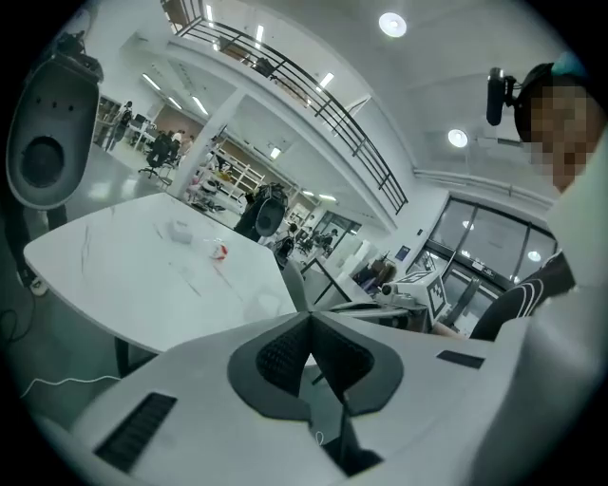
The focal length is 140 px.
Give the depth of the point at (218, 253) relative to the camera. (in m) Tell me briefly.
0.42 m or so.
Say whether the point at (389, 121) is located less than 5.4 m from the camera that shot this. Answer yes or no.
yes
Which object lies further away from the lens, the red-spotted wrapper near (220, 252) or the point at (407, 201)? Tell me briefly.
The point at (407, 201) is more distant.
Which is nearer in depth, the bin near (180, 232) or the point at (181, 268)? Tell me briefly.
Should be the point at (181, 268).
How far does the camera sit from the point at (431, 248), in m? Tell me briefly.
I'd estimate 3.31 m.
what is distance of the point at (278, 148) to the camera
(in m) Tell me briefly.
The depth is 3.77 m.
From where this photo was taken, how far away is the point at (416, 134), in m? Tell me briefly.
About 3.13 m from the camera.
